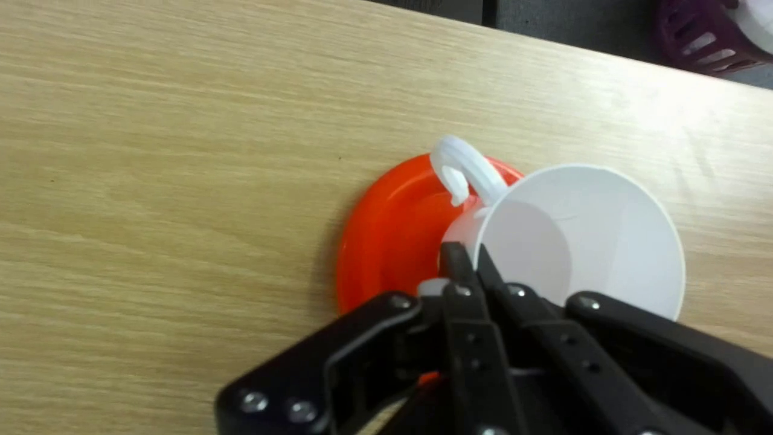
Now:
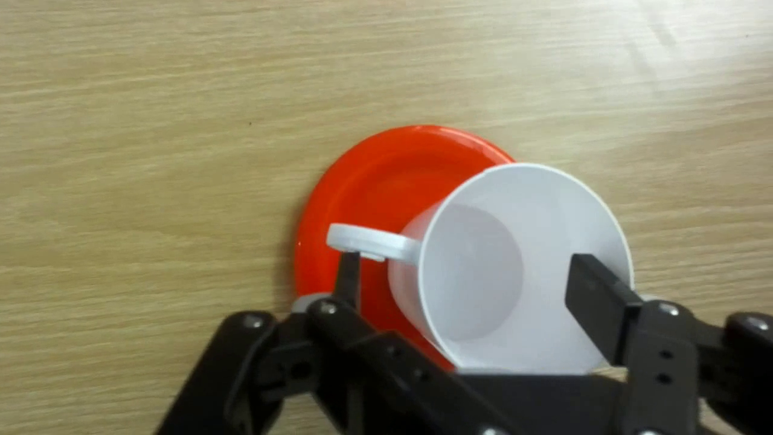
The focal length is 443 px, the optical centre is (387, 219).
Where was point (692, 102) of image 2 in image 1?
[723, 230]
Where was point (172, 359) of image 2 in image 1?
[216, 363]
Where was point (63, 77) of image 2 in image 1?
[183, 77]
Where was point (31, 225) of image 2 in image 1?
[116, 202]
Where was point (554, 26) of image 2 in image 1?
[615, 138]
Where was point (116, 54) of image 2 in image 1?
[235, 69]
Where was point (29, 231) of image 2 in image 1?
[113, 208]
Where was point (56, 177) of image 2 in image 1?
[152, 164]
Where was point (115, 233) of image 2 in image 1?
[193, 229]
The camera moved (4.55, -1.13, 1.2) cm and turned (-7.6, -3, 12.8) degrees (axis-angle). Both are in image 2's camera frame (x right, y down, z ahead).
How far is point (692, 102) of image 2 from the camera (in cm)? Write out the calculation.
Same point in image 1: (723, 230)
Lens distortion: small
Corrected for the turn = (723, 230) rotated by (7.6, 3, -12.8) degrees = (754, 88)
Shift in x = 754 - 692 = 62 px
Pixels from centre = 754 - 387 = 367 px
Depth = (focal length * move right - pixels from centre * move ahead) / shift = (443 * 4.55 - 367 * 1.2) / 62 = (2015.65 - 440.4) / 62 = 1575.25 / 62 = 25.4 cm
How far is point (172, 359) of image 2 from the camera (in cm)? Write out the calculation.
Same point in image 1: (216, 363)
Lens distortion: small
Corrected for the turn = (216, 363) rotated by (7.6, 3, -12.8) degrees = (275, 329)
Shift in x = 275 - 172 = 103 px
Pixels from centre = 275 - 387 = -112 px
Depth = (focal length * move right - pixels from centre * move ahead) / shift = (443 * 4.55 - (-112) * 1.2) / 103 = (2015.65 - (-134.4)) / 103 = 2150.05 / 103 = 20.9 cm
